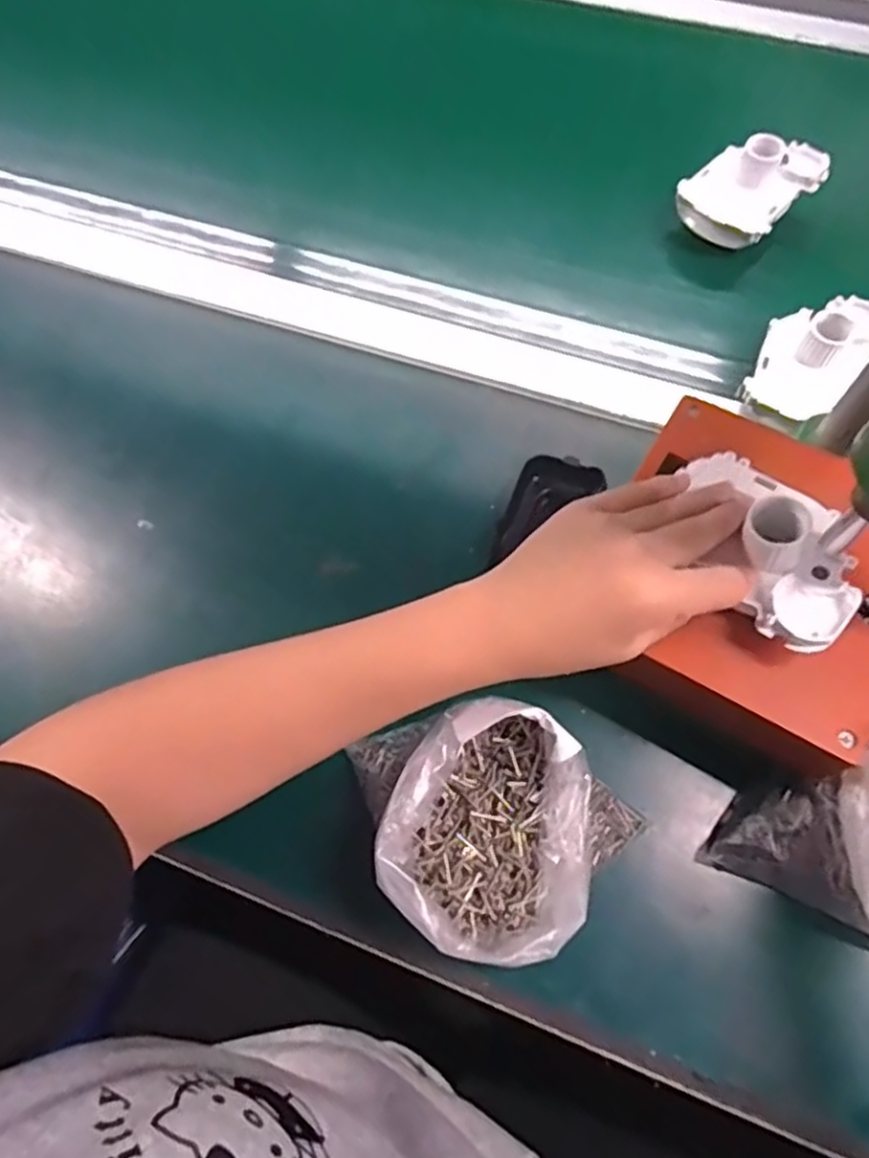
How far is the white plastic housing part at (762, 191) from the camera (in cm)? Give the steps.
Endpoints: (692, 233), (813, 146)
True size ≈ 10.8 cm
Size in pixels = √((813 − 692)² + (233 − 146)²) = 149 px
Focal length ≈ 720 px
Distance from the camera = focal length × true size / size in pixels = 720 × 10.8 / 149 = 52.2 cm
